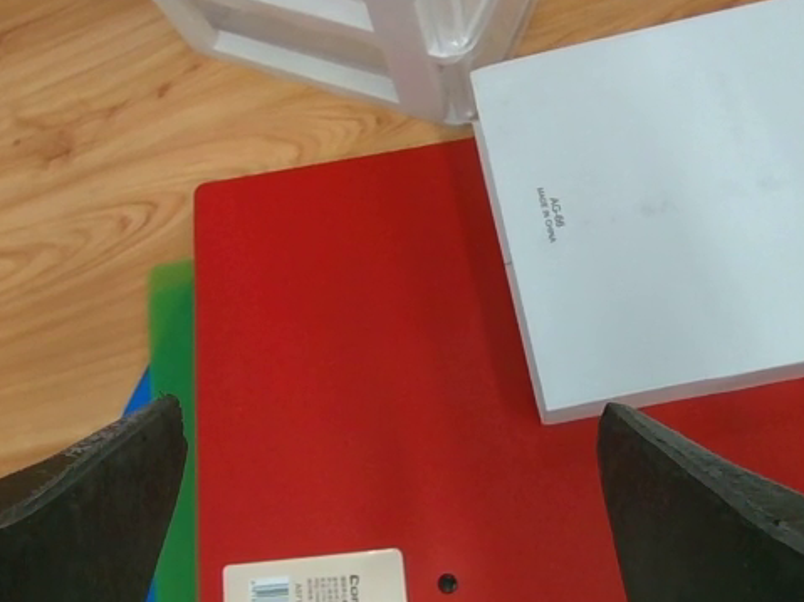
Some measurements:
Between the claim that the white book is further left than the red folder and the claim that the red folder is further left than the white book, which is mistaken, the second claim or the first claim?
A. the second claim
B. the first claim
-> B
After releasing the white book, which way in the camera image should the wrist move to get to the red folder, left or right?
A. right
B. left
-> B
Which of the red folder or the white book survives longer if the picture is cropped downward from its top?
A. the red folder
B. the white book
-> A
